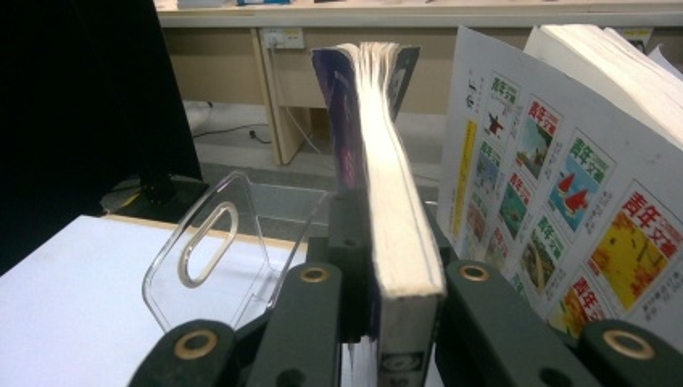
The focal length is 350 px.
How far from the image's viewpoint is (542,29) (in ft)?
0.626

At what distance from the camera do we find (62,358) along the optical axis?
13.13 inches

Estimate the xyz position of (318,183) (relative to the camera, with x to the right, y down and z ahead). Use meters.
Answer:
(-0.109, -0.052, 1.648)

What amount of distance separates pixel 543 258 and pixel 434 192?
145.7cm

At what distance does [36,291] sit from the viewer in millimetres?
401

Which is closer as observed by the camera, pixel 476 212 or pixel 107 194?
pixel 476 212

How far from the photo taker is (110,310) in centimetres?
37.5

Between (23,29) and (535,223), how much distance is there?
148.2 cm

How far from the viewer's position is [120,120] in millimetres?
1338

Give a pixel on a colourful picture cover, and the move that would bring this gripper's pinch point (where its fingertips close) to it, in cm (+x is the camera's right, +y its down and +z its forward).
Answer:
(556, 200), offset (7.5, -0.4, 2.3)

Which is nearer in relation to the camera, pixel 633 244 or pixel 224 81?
pixel 633 244

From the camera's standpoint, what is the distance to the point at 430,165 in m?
1.733

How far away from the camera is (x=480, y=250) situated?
215 mm

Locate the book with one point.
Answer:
(387, 162)

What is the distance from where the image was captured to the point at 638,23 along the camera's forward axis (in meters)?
1.082

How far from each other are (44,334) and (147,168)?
1.220m

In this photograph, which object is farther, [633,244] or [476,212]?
[476,212]

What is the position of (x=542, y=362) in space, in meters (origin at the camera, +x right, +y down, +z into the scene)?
(0.029, 0.024, 0.050)

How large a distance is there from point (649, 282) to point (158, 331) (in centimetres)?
39.1
